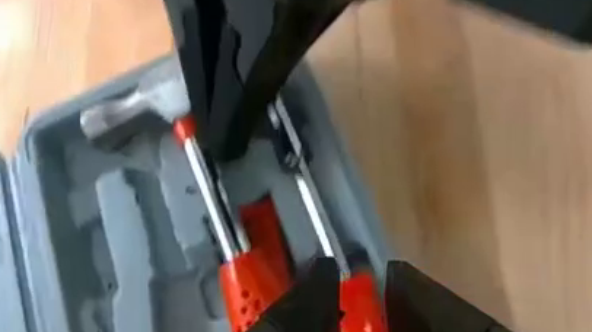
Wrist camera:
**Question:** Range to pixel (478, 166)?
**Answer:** 0.183 metres from the camera.

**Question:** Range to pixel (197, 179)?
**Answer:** 0.176 metres from the camera.

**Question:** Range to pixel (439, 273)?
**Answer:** 0.173 metres from the camera.

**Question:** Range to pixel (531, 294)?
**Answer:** 0.164 metres from the camera.

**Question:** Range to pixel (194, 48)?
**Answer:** 0.149 metres from the camera.

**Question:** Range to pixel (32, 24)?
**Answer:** 0.252 metres from the camera.

